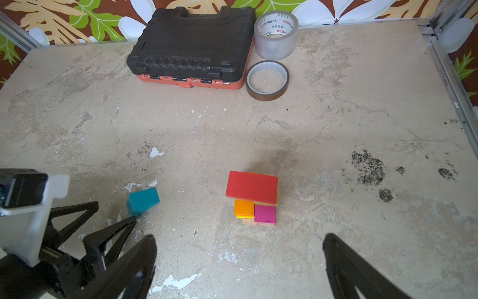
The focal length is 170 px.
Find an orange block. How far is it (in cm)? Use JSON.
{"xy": [243, 207], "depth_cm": 23.6}
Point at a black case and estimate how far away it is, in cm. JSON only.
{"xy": [186, 46], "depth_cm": 36.1}
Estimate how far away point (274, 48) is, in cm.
36.8
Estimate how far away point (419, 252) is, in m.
0.226
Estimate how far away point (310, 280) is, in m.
0.231
